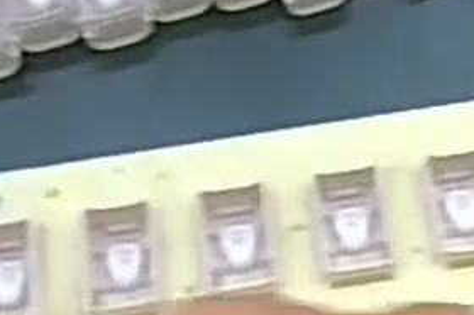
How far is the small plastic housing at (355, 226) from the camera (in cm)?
35.1
